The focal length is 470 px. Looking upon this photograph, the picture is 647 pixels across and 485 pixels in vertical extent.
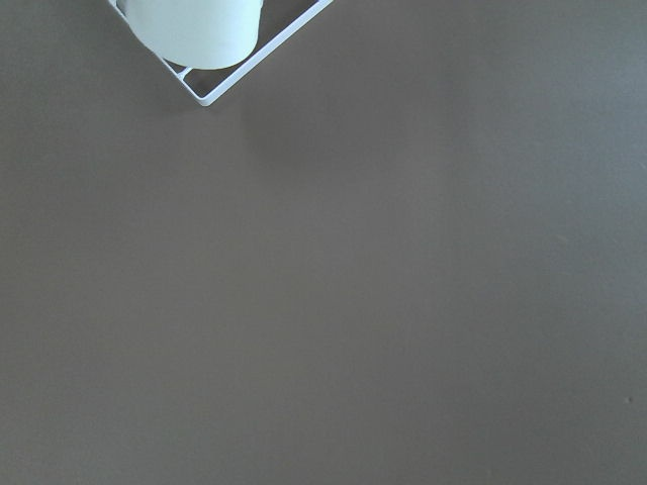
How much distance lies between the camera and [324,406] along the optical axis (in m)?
0.346

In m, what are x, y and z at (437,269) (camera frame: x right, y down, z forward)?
(0.086, 0.018, 0.359)

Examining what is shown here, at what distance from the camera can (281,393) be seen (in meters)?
0.344

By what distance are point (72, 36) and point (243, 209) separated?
0.593 feet

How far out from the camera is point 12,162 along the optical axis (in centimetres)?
34.0

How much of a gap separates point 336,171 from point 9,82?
0.249m

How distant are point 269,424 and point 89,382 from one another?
0.132 m

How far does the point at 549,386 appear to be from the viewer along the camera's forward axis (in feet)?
1.181

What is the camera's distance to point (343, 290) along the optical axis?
1.155ft

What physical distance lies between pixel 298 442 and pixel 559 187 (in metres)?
0.279

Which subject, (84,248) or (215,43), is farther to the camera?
(84,248)

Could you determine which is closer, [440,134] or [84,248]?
[84,248]

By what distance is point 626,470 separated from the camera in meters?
0.360

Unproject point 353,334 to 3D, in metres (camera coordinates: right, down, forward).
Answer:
(0.022, 0.067, 0.351)

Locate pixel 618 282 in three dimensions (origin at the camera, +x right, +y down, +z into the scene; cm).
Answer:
(23.2, 2.9, 36.9)

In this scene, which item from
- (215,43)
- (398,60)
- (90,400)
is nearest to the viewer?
(215,43)

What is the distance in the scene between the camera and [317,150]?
0.357m

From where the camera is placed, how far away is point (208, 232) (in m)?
0.347

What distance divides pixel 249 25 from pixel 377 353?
23.6 centimetres

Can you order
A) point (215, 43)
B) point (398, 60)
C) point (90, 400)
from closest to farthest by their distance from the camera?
point (215, 43), point (90, 400), point (398, 60)

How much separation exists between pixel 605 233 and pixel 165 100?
35.5 centimetres

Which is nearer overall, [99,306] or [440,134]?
[99,306]

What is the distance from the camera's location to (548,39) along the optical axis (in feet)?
1.236
